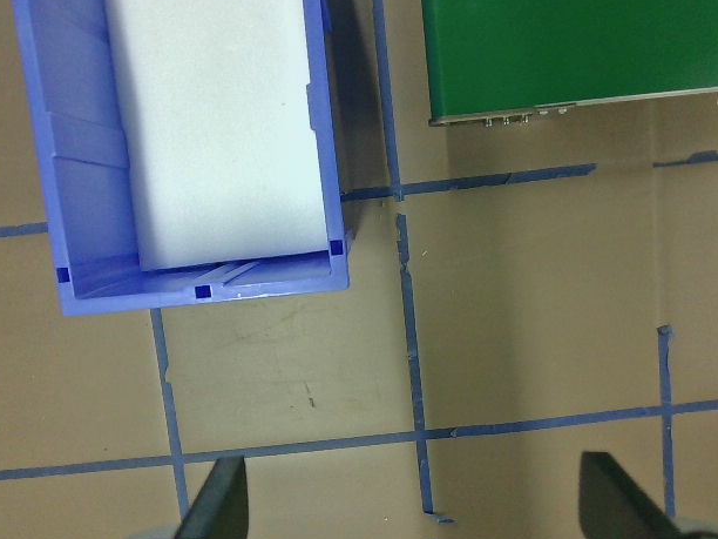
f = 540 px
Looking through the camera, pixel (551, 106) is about 17 inches away.
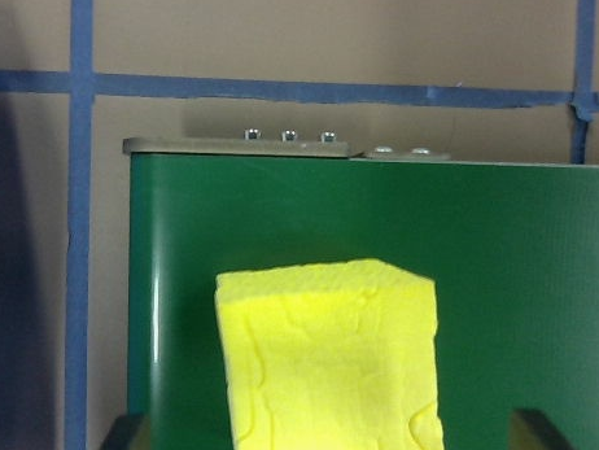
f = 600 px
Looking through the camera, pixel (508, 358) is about 9 inches away.
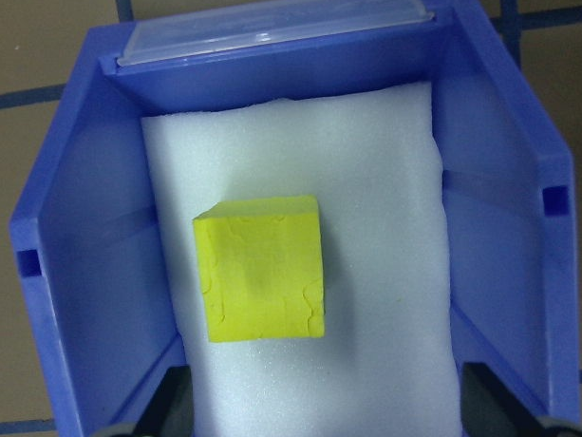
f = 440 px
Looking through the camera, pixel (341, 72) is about 9 inches away.
